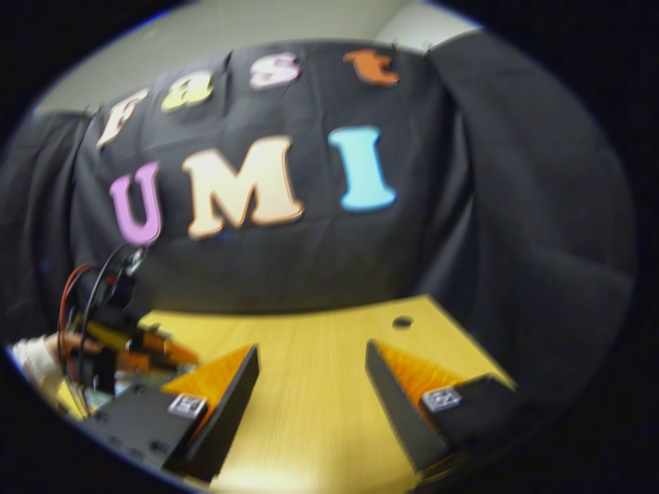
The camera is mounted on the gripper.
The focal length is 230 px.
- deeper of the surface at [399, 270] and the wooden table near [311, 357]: the surface at [399, 270]
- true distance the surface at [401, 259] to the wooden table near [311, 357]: 43.4 centimeters
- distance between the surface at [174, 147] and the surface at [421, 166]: 85.3 centimeters
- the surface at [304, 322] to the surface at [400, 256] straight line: 38.8 centimeters
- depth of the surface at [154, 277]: 62.3 centimeters
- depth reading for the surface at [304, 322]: 64.9 centimeters
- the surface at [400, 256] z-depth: 68.4 centimeters
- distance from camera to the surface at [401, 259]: 68.6 centimeters
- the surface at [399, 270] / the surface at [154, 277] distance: 88.7 centimeters
